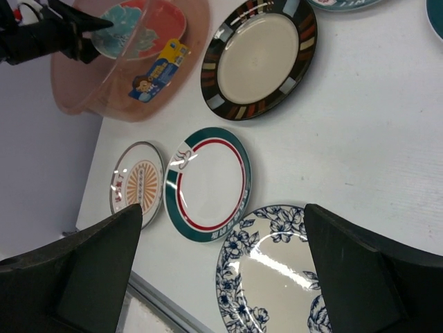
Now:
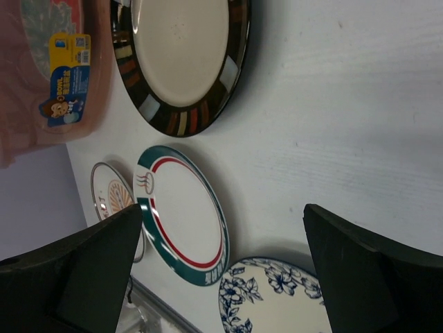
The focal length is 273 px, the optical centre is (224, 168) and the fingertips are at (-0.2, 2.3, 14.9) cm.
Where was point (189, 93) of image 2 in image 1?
[250, 97]
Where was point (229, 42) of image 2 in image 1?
[293, 69]
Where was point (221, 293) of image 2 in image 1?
[225, 244]
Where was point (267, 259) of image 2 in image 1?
[279, 206]
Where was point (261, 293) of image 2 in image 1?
[260, 245]
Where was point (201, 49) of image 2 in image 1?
[269, 73]
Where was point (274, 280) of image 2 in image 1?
[275, 231]
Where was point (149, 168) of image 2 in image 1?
[191, 147]
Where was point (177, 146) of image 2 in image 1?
[229, 128]
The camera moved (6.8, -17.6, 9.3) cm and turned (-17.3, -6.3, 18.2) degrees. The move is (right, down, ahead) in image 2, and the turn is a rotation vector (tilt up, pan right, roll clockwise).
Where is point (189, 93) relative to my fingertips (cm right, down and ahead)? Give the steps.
In image 1: (250, 97)
Lens distortion: small
Corrected for the turn = (250, 97) rotated by (17.3, 6.3, -18.2) degrees = (245, -13)
Parallax in y = -13 − 93 = -106 px
Pixels from centre = -13 − 168 = -181 px
Depth = (focal length × move down − pixels from centre × move ahead) ÷ parallax = (273 × (-17.6) − (-181) × 9.3) ÷ (-106) = (-4804.8 − (-1683.3)) ÷ (-106) = -3121.5 ÷ (-106) = 29.4 cm
Right of the camera = (x − centre x) × depth ÷ focal length = (189 − 224) × 29.4 ÷ 273 = -3.8 cm
Down from the camera = (y − centre y) × depth ÷ focal length = (93 − 168) × 29.4 ÷ 273 = -8.1 cm
From the fingertips = (right, down, depth) − fingertips = (-3.8, -8.1, 29.4) − (-0.2, 2.3, 14.9) = (-3.6, -10.4, 14.5) cm
Would the fingertips close on that exact spot? no
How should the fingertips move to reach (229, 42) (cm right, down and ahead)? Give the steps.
In image 1: (293, 69)
Lens distortion: small
Corrected for the turn = (293, 69) rotated by (17.3, 6.3, -18.2) degrees = (285, -71)
Parallax in y = -71 − 42 = -113 px
Pixels from centre = -71 − 168 = -239 px
Depth = (focal length × move down − pixels from centre × move ahead) ÷ parallax = (273 × (-17.6) − (-239) × 9.3) ÷ (-113) = (-4804.8 − (-2222.7)) ÷ (-113) = -2582.1 ÷ (-113) = 22.9 cm
Right of the camera = (x − centre x) × depth ÷ focal length = (229 − 224) × 22.9 ÷ 273 = 0.4 cm
Down from the camera = (y − centre y) × depth ÷ focal length = (42 − 168) × 22.9 ÷ 273 = -10.6 cm
From the fingertips = (right, down, depth) − fingertips = (0.4, -10.6, 22.9) − (-0.2, 2.3, 14.9) = (0.6, -12.9, 8.0) cm
Would the fingertips close on that exact spot? no
